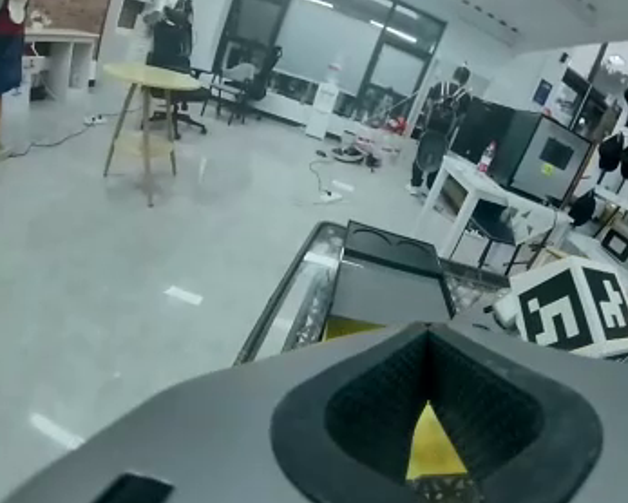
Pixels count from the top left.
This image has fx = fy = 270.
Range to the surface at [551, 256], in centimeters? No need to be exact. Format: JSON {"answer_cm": 89}
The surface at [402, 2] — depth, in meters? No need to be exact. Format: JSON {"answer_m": 2.99}
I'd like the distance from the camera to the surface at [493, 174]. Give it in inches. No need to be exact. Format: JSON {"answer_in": 52}
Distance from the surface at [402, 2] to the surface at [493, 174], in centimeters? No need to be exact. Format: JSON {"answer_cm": 374}
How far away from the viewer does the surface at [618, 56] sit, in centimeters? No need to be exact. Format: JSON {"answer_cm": 226}
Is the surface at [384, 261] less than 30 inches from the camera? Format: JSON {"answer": true}
